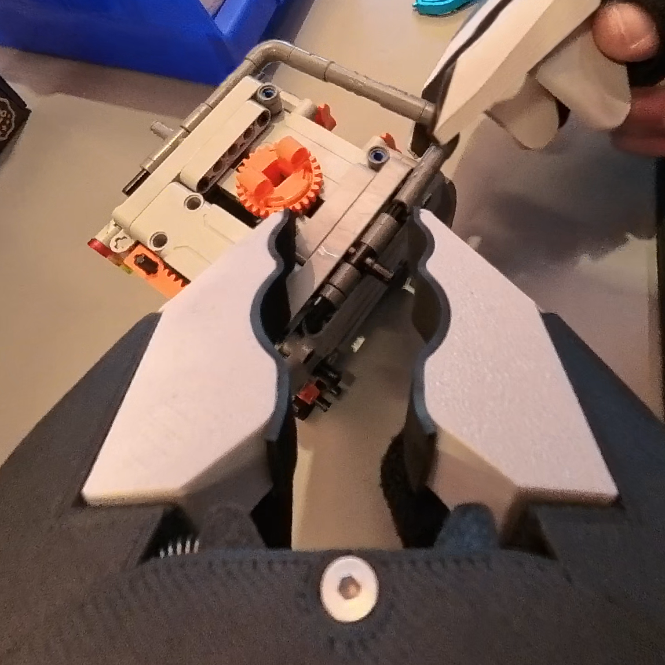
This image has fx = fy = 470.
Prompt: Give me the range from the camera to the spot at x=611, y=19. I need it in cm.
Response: The spot at x=611, y=19 sits about 13.3 cm away.

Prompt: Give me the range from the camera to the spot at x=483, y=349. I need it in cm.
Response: The spot at x=483, y=349 sits about 8.5 cm away.

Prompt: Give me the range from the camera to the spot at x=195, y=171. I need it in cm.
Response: The spot at x=195, y=171 sits about 15.2 cm away.

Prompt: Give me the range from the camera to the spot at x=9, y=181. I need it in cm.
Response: The spot at x=9, y=181 sits about 30.2 cm away.

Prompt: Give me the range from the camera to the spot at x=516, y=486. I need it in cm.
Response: The spot at x=516, y=486 sits about 6.5 cm away.

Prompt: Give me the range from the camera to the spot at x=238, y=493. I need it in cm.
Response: The spot at x=238, y=493 sits about 7.4 cm away.

